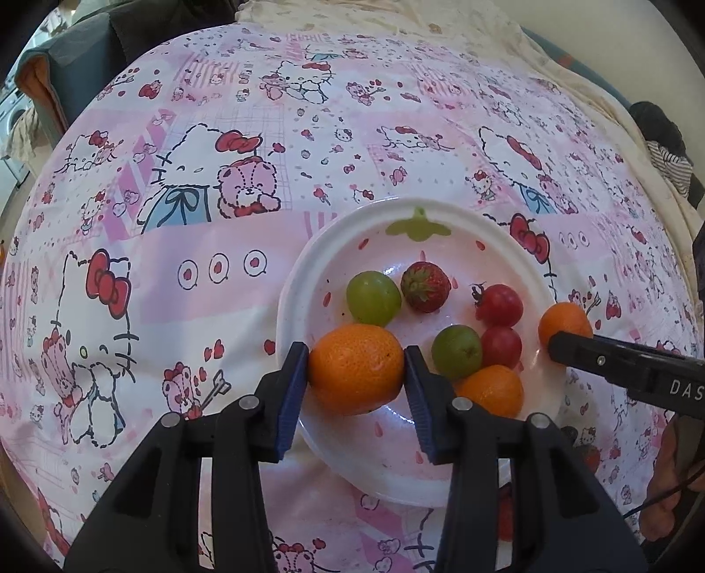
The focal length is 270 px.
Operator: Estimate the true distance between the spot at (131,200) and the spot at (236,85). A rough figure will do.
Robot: 19 cm.
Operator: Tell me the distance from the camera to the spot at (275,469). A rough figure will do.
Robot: 11 cm.
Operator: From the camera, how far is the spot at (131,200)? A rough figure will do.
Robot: 14 cm.
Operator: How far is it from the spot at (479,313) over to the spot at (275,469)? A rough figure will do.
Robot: 16 cm.
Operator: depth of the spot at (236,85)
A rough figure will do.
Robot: 23 cm.
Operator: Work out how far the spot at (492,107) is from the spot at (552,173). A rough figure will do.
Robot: 14 cm.
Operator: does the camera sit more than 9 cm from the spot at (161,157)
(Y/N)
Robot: Y.
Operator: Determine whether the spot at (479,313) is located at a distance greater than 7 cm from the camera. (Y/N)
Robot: Y.
